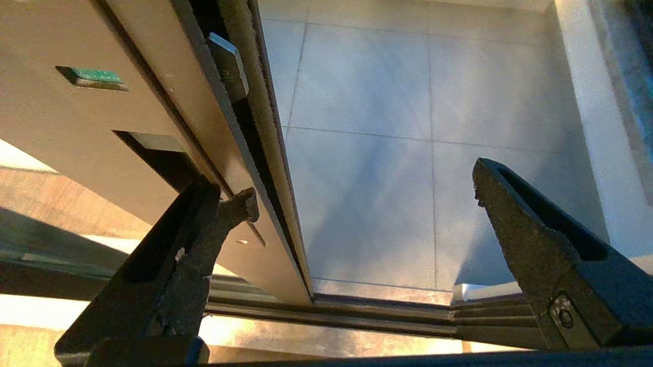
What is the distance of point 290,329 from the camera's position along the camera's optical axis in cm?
113.7

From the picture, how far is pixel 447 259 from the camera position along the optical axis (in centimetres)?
122.4

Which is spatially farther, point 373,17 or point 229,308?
point 373,17

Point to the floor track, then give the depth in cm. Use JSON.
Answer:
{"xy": [387, 316], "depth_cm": 111.5}

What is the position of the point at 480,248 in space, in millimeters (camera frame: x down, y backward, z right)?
(243, -1239, 564)

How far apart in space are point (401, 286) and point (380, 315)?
5.46 inches

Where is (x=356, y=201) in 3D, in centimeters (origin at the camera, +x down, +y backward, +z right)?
(6.7, -130.0, 10.3)

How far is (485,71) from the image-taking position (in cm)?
152.0

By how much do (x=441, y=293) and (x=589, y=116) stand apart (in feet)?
3.213

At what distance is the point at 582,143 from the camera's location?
4.570ft

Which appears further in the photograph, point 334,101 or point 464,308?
point 334,101

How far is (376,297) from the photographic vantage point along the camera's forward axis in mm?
1176

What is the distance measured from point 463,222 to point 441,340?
0.442 m

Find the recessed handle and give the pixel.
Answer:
(153, 153)

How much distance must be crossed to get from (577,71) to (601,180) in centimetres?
50.0

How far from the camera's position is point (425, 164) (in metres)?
1.356

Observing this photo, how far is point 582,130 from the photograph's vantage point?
4.637 feet

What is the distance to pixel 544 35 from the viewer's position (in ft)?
5.220
